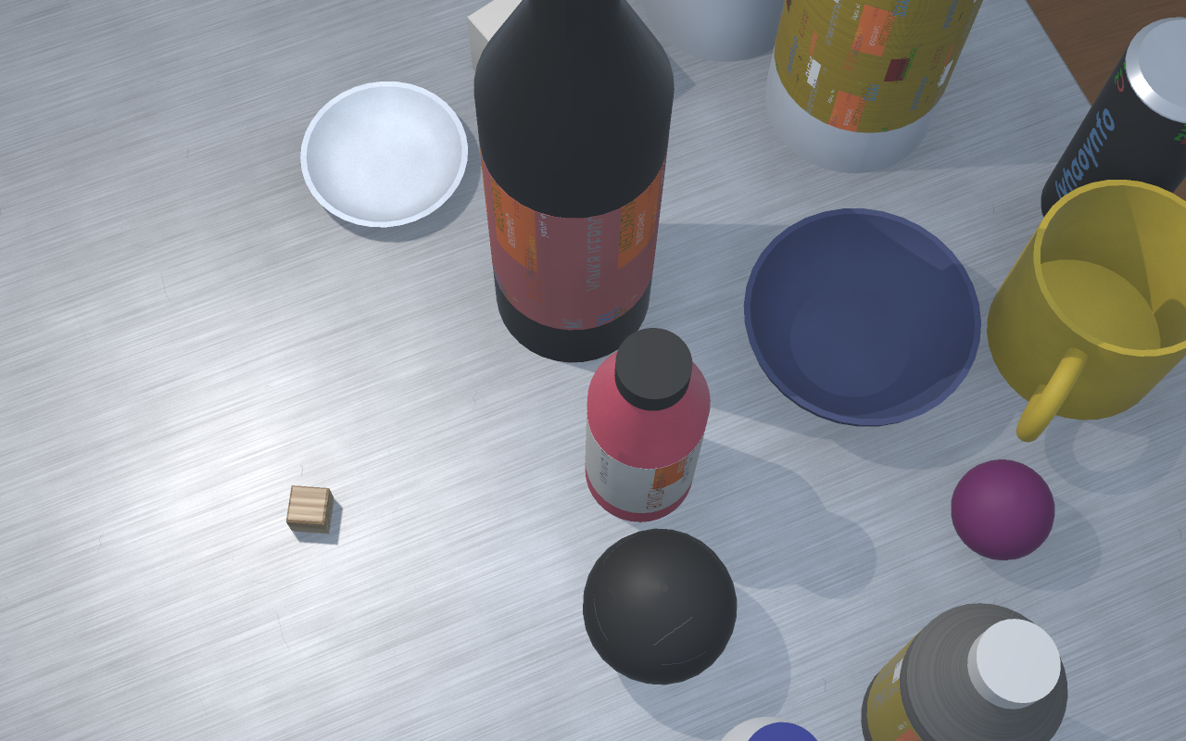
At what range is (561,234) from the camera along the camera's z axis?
1.979 feet

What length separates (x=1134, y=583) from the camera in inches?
27.25

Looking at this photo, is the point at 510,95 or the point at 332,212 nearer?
the point at 510,95

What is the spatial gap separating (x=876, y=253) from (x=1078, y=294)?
0.10m

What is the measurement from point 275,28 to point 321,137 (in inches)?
3.13

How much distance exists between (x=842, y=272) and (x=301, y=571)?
296 mm

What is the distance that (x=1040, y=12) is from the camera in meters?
1.82

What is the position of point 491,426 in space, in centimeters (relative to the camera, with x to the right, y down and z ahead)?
(-4.8, 2.7, 71.6)

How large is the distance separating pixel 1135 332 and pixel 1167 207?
7.7 cm

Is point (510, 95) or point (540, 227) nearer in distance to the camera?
point (510, 95)

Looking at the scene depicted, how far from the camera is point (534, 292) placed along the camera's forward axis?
2.176 feet

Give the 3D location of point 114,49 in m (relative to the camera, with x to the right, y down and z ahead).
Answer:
(-0.251, -0.169, 0.791)

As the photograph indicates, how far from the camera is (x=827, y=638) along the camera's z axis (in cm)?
68.0

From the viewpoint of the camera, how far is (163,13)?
0.80 meters

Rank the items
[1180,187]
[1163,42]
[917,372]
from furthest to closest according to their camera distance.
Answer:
[1180,187]
[917,372]
[1163,42]

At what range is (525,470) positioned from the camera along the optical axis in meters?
0.71

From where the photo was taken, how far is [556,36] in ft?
1.69

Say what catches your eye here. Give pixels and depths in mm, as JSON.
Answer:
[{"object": "bottle", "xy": [969, 682], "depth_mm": 550}, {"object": "bowl", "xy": [384, 154], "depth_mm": 765}]
